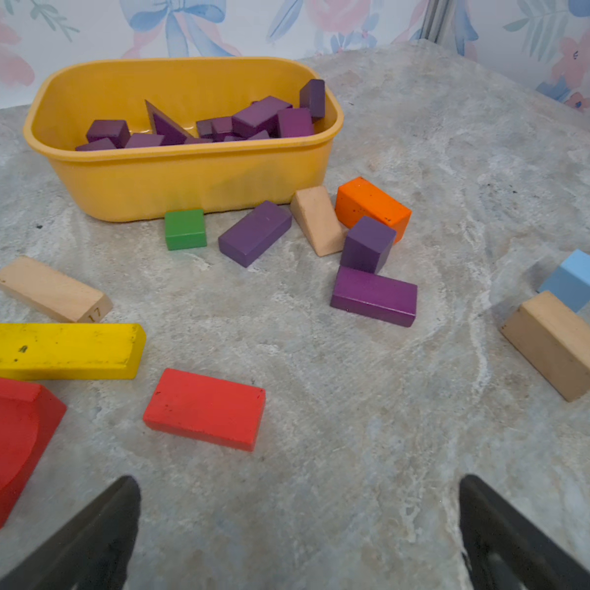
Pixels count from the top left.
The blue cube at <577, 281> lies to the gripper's right.
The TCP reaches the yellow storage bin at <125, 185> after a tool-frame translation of 13.0 centimetres left, 4.8 centimetres up and 19.3 centimetres forward.
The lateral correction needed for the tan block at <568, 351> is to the right.
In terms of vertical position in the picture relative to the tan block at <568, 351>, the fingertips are further down.
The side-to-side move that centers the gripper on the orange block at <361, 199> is 5.1 centimetres right.
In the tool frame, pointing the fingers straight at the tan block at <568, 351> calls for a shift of 16.3 centimetres right and 2.9 centimetres down.
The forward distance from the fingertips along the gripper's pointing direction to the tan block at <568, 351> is 10.4 centimetres.
